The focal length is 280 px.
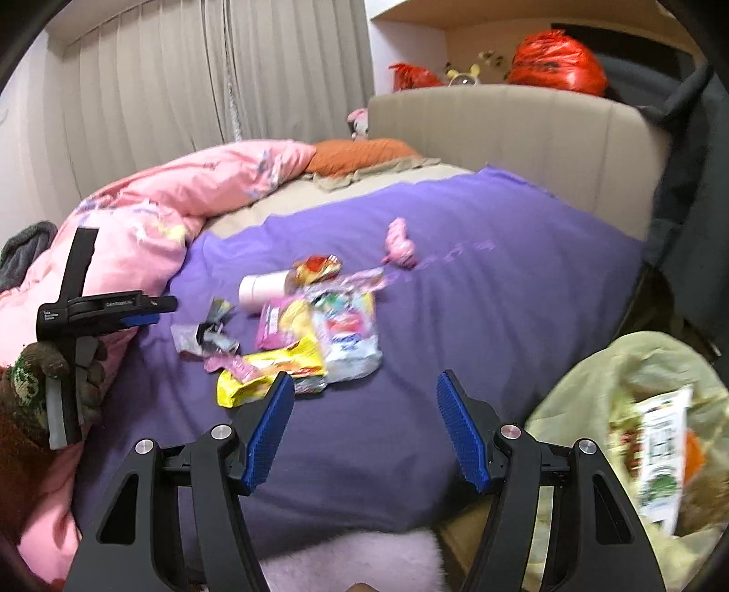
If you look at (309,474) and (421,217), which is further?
(421,217)

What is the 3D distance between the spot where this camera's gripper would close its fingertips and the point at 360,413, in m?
0.106

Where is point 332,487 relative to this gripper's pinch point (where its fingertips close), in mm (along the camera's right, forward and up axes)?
(-24, 42, -93)

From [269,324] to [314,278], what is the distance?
8.6 cm

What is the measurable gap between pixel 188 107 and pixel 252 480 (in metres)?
2.270

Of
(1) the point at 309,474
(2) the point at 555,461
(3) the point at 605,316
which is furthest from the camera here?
(3) the point at 605,316

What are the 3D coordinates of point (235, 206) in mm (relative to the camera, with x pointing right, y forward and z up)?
(-385, 739, 294)

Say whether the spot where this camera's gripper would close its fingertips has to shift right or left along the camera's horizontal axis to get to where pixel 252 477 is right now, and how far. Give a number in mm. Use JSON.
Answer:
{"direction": "left", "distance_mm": 32}

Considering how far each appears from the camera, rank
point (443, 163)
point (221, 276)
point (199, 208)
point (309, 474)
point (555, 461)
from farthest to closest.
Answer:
1. point (443, 163)
2. point (199, 208)
3. point (221, 276)
4. point (309, 474)
5. point (555, 461)

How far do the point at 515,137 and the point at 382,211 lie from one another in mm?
544

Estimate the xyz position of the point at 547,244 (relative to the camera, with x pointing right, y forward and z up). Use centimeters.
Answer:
(30.7, 39.5, 10.3)

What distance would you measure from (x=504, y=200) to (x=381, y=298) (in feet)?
1.502

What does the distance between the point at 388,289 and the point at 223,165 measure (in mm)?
678

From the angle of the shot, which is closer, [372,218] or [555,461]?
[555,461]

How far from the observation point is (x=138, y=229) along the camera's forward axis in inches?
15.33

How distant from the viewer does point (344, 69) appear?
1.662m

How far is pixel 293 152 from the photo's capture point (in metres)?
0.885

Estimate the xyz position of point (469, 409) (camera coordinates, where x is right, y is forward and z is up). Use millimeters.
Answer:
(36, 88, -36)

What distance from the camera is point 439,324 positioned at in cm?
28.9

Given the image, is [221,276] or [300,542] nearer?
[300,542]

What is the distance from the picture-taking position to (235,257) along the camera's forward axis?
1.580 feet

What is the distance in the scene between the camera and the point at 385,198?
65.0 cm

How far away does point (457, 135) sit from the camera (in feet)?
2.850

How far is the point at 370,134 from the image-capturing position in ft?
4.514

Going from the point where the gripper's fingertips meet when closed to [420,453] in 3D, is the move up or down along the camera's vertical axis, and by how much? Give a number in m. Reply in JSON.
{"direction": "down", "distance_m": 0.073}

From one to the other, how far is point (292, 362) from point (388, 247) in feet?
0.759

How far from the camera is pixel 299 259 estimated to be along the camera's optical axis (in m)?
0.440
